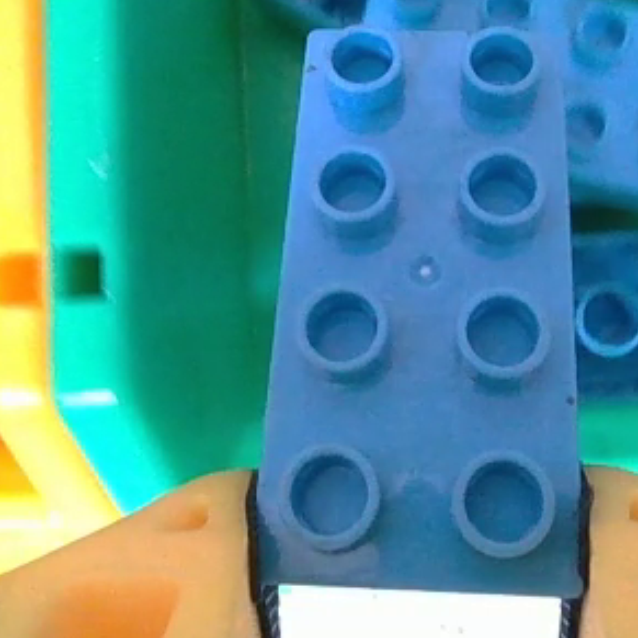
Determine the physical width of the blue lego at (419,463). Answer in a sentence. The width across the blue lego at (419,463) works out to 3.1cm.
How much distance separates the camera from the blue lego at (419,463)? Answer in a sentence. Seen from the camera, the blue lego at (419,463) lies at a depth of 8.2cm.
